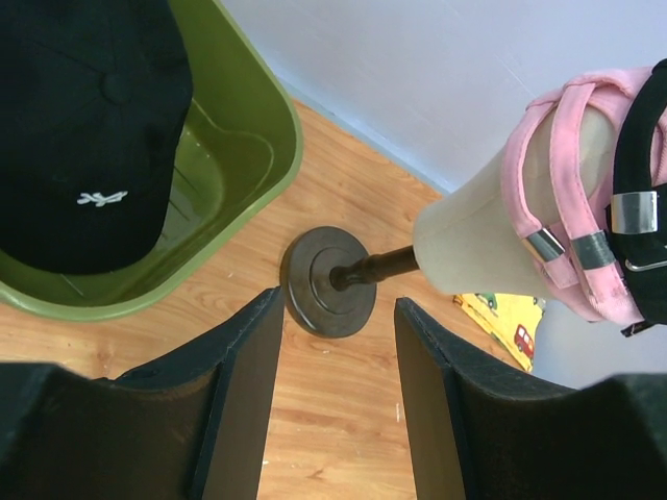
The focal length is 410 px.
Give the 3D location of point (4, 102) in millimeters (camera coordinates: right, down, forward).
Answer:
(-175, -79, 210)

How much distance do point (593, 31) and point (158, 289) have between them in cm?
55.4

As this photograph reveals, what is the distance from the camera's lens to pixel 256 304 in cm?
12.9

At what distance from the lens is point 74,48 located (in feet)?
0.686

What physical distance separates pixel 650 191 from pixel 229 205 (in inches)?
14.69

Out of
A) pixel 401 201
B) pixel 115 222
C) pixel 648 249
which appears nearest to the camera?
pixel 648 249

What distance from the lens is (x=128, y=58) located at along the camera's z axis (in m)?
0.232

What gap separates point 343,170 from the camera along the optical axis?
64.1cm

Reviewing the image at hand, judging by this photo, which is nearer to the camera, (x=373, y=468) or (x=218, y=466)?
(x=218, y=466)

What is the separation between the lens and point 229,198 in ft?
1.512

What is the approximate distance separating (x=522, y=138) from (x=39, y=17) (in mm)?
273

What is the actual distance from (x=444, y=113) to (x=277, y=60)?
0.266 meters

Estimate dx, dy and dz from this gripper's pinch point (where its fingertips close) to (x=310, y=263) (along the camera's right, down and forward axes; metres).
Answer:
(-0.038, -0.006, 0.386)

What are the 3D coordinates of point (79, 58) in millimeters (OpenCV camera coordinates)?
(-137, -103, 212)

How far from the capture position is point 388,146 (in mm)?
720

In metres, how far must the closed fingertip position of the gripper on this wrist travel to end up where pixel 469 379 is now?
0.080

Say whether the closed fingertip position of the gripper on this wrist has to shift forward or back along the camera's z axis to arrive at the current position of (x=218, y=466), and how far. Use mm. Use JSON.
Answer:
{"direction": "back", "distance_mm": 73}

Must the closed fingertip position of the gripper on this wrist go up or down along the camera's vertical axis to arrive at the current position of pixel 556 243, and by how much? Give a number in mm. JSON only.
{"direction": "up", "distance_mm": 25}

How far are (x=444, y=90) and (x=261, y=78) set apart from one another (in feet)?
1.057

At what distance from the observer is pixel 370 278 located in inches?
19.72

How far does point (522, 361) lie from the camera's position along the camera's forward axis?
32.66 inches

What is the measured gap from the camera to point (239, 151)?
446mm

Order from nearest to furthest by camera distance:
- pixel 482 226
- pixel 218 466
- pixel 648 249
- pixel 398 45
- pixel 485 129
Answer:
1. pixel 218 466
2. pixel 648 249
3. pixel 482 226
4. pixel 398 45
5. pixel 485 129

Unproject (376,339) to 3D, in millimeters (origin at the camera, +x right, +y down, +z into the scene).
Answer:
(55, 127, 608)

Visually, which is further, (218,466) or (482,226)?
(482,226)

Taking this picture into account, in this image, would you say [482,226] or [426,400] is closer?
[426,400]

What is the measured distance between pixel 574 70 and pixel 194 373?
0.625m
